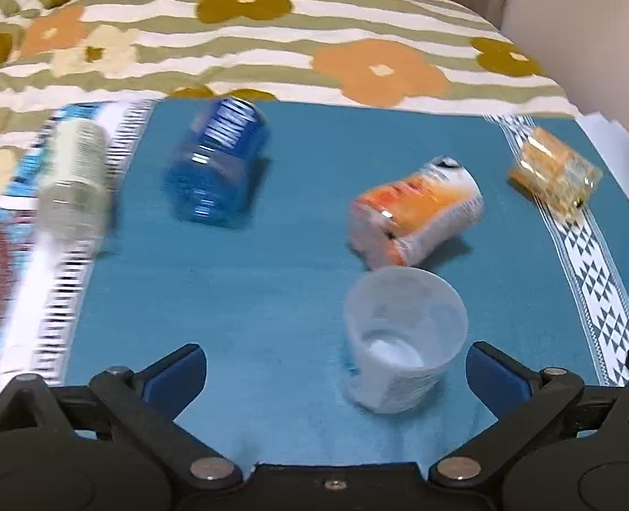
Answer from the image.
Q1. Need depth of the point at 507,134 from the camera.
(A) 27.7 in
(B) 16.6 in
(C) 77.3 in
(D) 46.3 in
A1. (B) 16.6 in

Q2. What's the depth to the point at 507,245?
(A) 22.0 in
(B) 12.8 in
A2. (B) 12.8 in

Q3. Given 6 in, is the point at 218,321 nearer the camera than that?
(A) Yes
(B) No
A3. (B) No

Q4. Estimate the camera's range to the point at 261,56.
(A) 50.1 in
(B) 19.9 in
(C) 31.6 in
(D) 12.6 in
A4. (C) 31.6 in

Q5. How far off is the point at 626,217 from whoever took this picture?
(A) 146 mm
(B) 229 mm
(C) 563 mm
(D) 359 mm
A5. (D) 359 mm

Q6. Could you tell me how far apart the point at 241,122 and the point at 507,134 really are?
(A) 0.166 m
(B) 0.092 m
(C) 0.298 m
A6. (C) 0.298 m

